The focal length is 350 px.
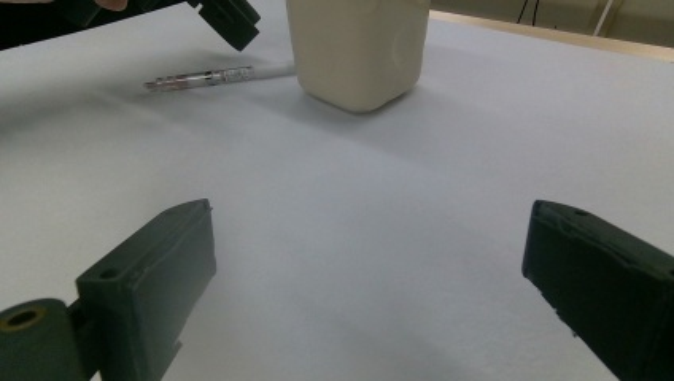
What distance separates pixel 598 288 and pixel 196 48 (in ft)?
1.34

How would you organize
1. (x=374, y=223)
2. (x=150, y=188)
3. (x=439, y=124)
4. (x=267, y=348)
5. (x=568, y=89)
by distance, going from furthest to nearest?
(x=568, y=89)
(x=439, y=124)
(x=150, y=188)
(x=374, y=223)
(x=267, y=348)

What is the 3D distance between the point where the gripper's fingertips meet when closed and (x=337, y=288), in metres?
0.06

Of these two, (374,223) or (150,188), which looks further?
(150,188)

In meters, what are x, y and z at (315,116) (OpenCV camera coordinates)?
(-0.016, -0.055, 0.258)

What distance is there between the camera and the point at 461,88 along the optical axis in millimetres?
279

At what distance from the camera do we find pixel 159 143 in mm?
244

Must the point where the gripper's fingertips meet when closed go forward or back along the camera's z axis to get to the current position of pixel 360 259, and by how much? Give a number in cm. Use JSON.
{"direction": "forward", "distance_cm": 5.0}

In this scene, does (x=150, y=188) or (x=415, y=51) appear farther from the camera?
(x=415, y=51)

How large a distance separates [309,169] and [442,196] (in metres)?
0.08

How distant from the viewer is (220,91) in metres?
0.30

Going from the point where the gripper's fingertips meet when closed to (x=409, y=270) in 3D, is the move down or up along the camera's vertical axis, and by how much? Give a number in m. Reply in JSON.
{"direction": "down", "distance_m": 0.030}

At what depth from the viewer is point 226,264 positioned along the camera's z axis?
165 mm

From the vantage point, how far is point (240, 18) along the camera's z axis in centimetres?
25.5

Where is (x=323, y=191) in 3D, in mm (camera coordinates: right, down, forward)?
(-7, 1, 198)

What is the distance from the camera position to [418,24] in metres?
0.23

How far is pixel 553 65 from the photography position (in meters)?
0.30

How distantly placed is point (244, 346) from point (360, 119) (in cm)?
17.0

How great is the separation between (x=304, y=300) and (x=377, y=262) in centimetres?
3.8

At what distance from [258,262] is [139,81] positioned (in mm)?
257

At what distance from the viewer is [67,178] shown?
0.22 m

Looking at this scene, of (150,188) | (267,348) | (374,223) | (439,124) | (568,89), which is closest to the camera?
(267,348)

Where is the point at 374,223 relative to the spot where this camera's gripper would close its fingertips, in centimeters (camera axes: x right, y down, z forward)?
(1.1, 1.1, 6.6)

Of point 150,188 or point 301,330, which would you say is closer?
point 301,330

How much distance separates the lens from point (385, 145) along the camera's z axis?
0.23 m

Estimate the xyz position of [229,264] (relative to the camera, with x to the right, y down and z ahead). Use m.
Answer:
(-0.051, 0.036, 0.165)
